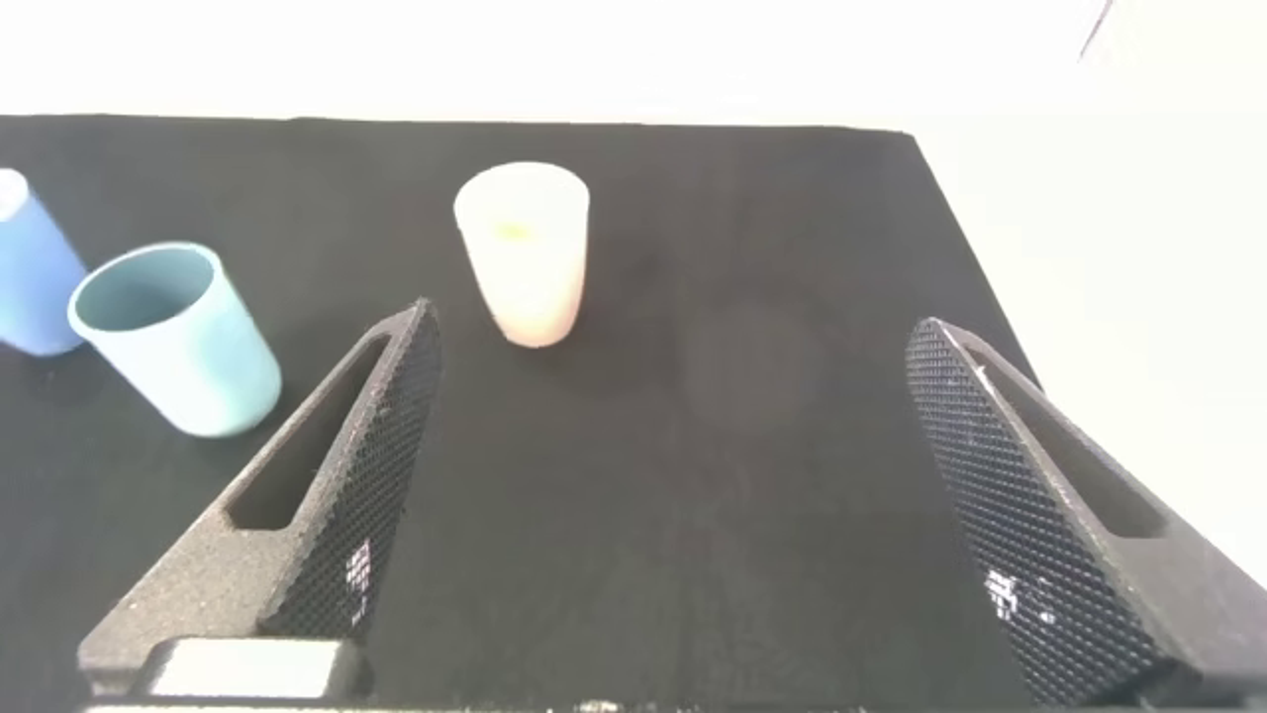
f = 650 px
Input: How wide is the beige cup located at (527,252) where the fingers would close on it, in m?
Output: About 0.072 m
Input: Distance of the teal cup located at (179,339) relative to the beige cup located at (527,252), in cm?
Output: About 18.7 cm
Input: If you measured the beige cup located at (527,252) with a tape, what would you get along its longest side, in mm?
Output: About 119 mm
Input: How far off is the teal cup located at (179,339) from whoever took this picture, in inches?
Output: About 13.0 in
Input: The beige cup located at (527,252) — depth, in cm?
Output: About 37.1 cm
